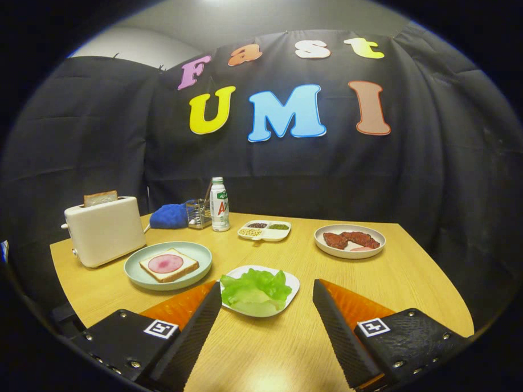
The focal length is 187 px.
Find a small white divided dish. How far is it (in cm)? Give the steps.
Position in the image: (265, 230)
Endpoints: (239, 229), (290, 231)
Apparent span = sqrt((290 - 239)**2 + (231 - 229)**2) = 51 px
Real span ~ 16.5 cm
Distance = focal length * real span / apparent span = 187 * 16.5 / 51 = 60.5 cm
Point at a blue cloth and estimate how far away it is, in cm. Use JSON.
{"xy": [169, 216], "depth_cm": 62.8}
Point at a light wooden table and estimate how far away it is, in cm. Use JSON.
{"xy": [383, 272], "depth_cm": 32.4}
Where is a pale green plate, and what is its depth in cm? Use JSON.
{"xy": [142, 272], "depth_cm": 31.2}
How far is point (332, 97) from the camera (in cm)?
62.4
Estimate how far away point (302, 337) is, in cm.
19.0
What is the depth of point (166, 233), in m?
0.59
